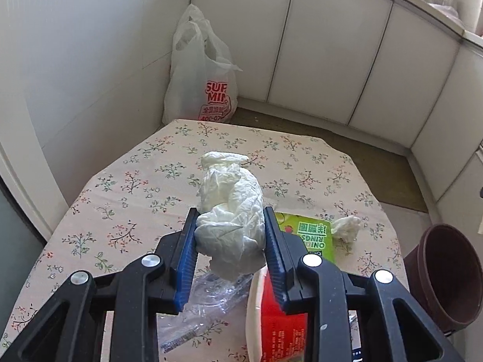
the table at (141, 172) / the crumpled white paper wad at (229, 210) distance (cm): 36.4
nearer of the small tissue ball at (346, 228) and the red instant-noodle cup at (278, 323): red instant-noodle cup
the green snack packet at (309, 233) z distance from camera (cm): 33.0
